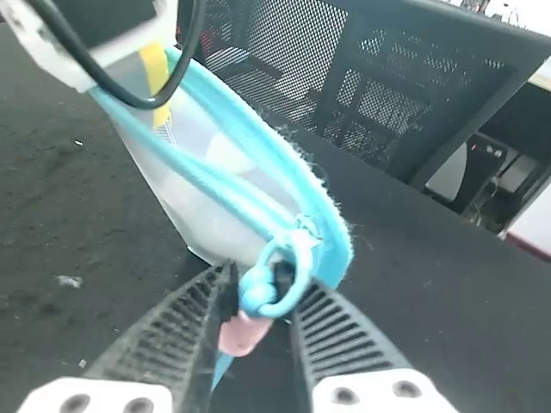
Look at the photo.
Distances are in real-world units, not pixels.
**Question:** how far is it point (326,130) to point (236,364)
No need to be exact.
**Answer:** 41 cm or so.

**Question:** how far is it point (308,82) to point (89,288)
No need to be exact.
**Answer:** 41 cm or so.

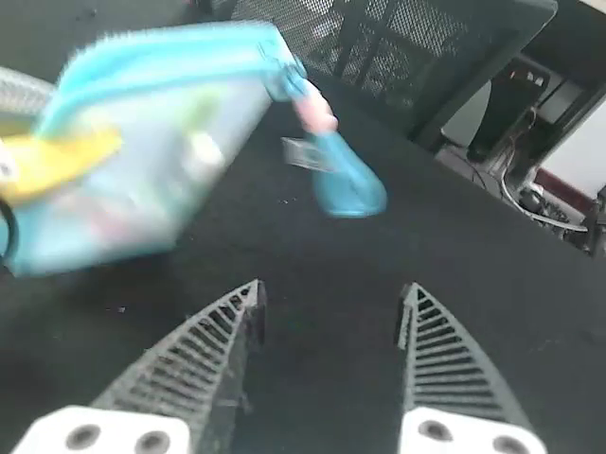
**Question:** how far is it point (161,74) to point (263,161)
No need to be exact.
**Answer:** 26 cm or so.

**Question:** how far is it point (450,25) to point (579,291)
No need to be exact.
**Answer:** 32 cm or so.

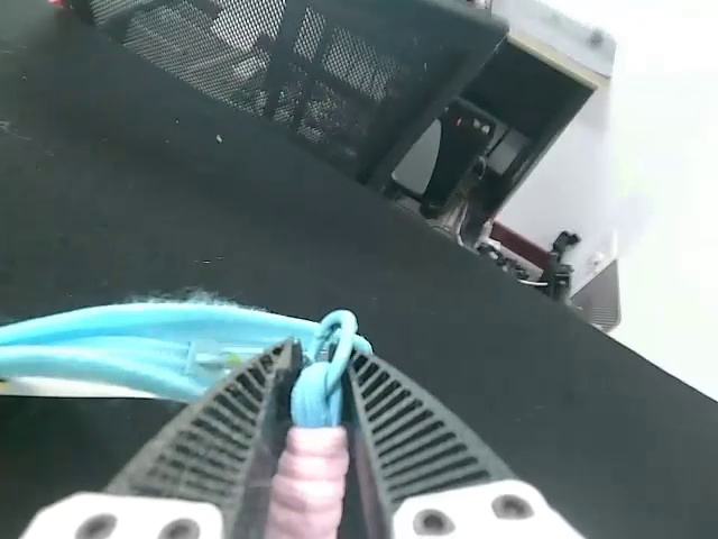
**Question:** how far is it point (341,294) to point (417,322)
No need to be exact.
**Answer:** 7 cm or so.

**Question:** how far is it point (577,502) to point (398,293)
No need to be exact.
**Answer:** 20 cm or so.

